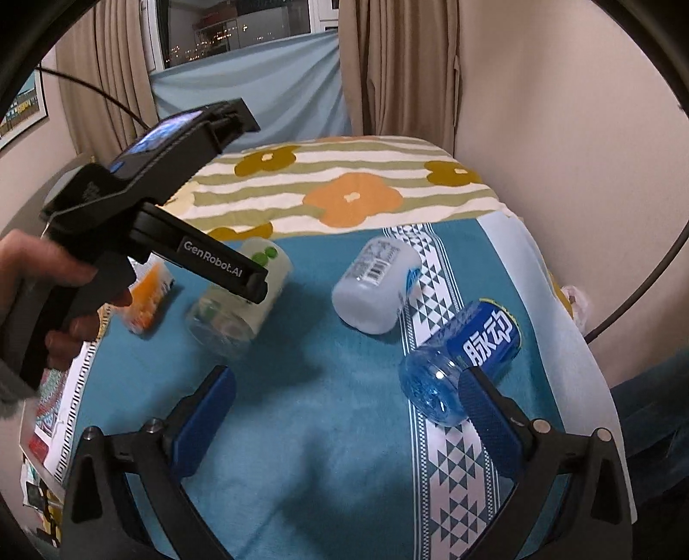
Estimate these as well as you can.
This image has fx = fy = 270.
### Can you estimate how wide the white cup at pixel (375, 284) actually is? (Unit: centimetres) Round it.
I'd say 6 centimetres.

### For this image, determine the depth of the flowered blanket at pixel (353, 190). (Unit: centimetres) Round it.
It's roughly 75 centimetres from the lens.

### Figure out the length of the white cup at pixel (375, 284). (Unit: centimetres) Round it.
It's 9 centimetres long.

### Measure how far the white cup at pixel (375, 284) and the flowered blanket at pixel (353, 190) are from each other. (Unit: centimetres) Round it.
roughly 62 centimetres

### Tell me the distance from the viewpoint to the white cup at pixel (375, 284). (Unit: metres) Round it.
Roughly 0.20 metres from the viewpoint.

